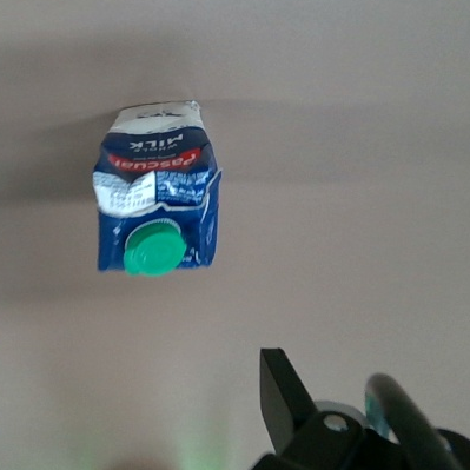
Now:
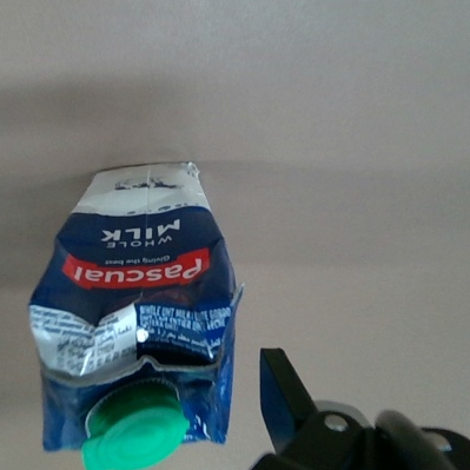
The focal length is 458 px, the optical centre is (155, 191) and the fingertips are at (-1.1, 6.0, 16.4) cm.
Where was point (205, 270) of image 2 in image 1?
[197, 159]
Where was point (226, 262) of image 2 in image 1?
[210, 153]
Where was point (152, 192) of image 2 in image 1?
[164, 119]
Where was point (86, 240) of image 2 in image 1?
[120, 147]
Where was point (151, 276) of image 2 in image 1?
[163, 164]
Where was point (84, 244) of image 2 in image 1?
[119, 149]
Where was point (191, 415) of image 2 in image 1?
[188, 246]
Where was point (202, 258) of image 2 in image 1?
[195, 153]
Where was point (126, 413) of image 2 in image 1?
[150, 234]
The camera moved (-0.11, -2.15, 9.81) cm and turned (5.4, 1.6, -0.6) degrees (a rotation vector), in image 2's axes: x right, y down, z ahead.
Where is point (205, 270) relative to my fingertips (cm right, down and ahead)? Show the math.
In image 1: (197, 159)
Lens distortion: small
With the camera's turn undone = (197, 159) rotated by (-5.4, -1.6, 0.6) degrees = (184, 203)
Parallax in y = 203 - 270 = -67 px
Pixels from centre = 203 - 191 = 12 px
Depth = (focal length · move down - pixels from centre · move ahead) / parallax = (458 · (-2.15) - 12 · 9.81) / (-67) = (-984.7 - 117.72) / (-67) = -1102.42 / (-67) = 16.5 cm
Right of the camera = (x - centre x) · depth / focal length = (205 - 155) · 16.5 / 458 = 1.8 cm
Down from the camera = (y - centre y) · depth / focal length = (270 - 191) · 16.5 / 458 = 2.8 cm
From the fingertips = (right, down, depth) - fingertips = (1.8, 2.8, 16.5) - (-1.1, 6.0, 16.4) = (2.9, -3.2, 0.1) cm
Would closing now pinch that exact spot? no
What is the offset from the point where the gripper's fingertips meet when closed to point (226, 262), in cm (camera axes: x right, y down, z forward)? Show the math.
In image 1: (210, 153)
Lens distortion: small
With the camera's turn undone = (210, 153) rotated by (-5.4, -1.6, 0.6) degrees = (197, 197)
Parallax in y = 197 - 262 = -65 px
Pixels from centre = 197 - 191 = 6 px
Depth = (focal length · move down - pixels from centre · move ahead) / parallax = (458 · (-2.15) - 6 · 9.81) / (-65) = (-984.7 - 58.86) / (-65) = -1043.56 / (-65) = 16.1 cm
Right of the camera = (x - centre x) · depth / focal length = (226 - 155) · 16.1 / 458 = 2.5 cm
Down from the camera = (y - centre y) · depth / focal length = (262 - 191) · 16.1 / 458 = 2.5 cm
From the fingertips = (right, down, depth) - fingertips = (2.5, 2.5, 16.1) - (-1.1, 6.0, 16.4) = (3.6, -3.5, -0.3) cm
Would closing now pinch that exact spot? no
